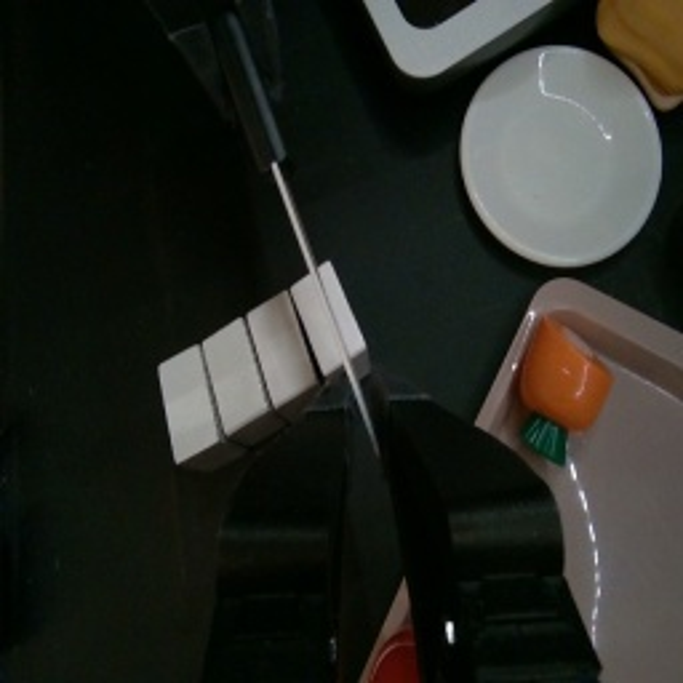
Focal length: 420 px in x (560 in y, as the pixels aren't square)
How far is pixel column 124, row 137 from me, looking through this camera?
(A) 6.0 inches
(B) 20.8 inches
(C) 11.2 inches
C
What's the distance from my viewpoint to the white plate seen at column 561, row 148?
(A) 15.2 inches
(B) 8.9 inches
B
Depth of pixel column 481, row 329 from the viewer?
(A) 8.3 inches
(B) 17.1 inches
A
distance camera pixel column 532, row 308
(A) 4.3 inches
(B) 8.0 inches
B
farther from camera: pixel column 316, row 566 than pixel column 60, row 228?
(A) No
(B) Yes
A
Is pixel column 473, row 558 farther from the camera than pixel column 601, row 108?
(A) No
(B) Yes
A
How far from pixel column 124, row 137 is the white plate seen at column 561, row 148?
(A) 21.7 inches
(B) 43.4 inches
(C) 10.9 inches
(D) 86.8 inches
C
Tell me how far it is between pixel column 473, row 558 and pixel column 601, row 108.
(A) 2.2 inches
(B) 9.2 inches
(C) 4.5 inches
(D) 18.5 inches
B
